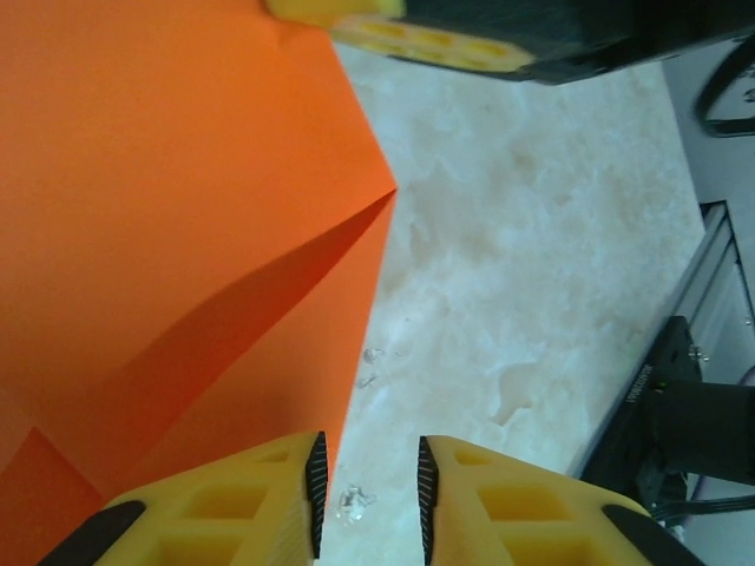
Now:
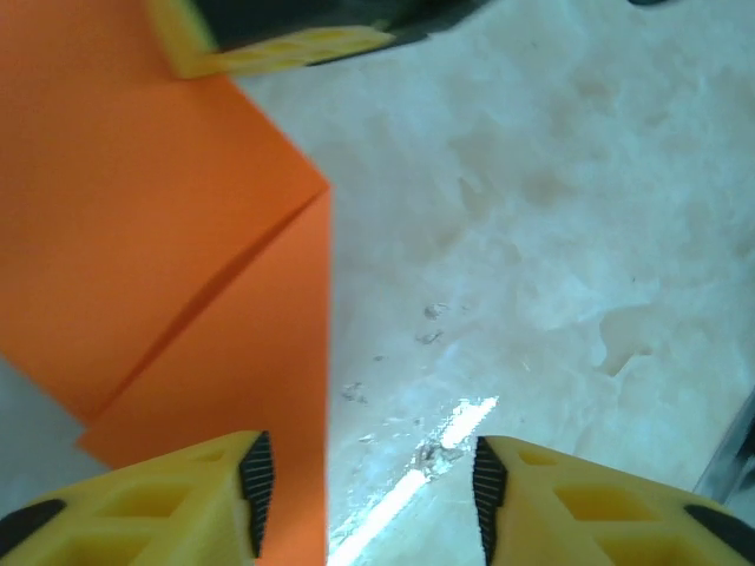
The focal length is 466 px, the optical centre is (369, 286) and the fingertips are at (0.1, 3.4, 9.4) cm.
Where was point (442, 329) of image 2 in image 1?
[376, 374]
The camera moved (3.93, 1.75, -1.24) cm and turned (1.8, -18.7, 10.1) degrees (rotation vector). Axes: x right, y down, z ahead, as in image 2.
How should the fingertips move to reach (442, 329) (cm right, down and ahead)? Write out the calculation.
Same point in image 1: (376, 374)
Lens distortion: small
Corrected for the turn = (376, 374) rotated by (-1.8, 18.7, -10.1) degrees = (553, 379)
Shift in x = 553 - 442 = 111 px
Pixels from centre = 553 - 369 = 184 px
Depth = (focal length * move right - pixels from centre * move ahead) / shift = (466 * 3.93 - 184 * (-1.24)) / 111 = (1831.38 - (-228.16)) / 111 = 2059.54 / 111 = 18.6 cm
Right of the camera = (x - centre x) * depth / focal length = (442 - 369) * 18.6 / 466 = 2.9 cm
Down from the camera = (y - centre y) * depth / focal length = (329 - 286) * 18.6 / 466 = 1.7 cm
From the fingertips = (right, down, depth) - fingertips = (2.9, 1.7, 18.6) - (0.1, 3.4, 9.4) = (2.8, -1.7, 9.2) cm
Between the fingers? no
